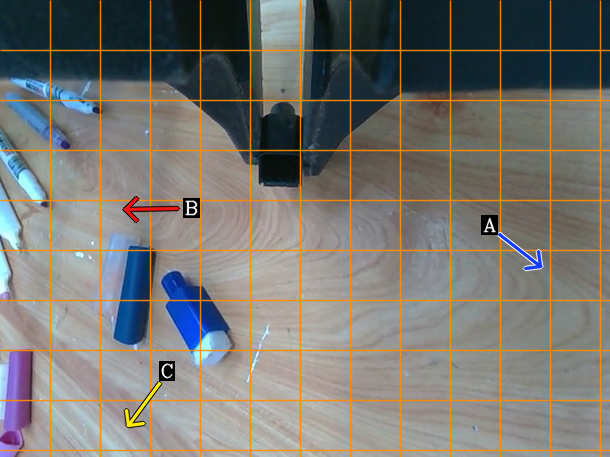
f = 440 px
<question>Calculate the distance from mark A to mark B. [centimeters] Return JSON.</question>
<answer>{"estimate_cm": 17.9}</answer>
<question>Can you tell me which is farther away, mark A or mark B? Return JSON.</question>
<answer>{"estimate": "mark B"}</answer>
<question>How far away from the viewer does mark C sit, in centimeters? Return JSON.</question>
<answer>{"estimate_cm": 18.9}</answer>
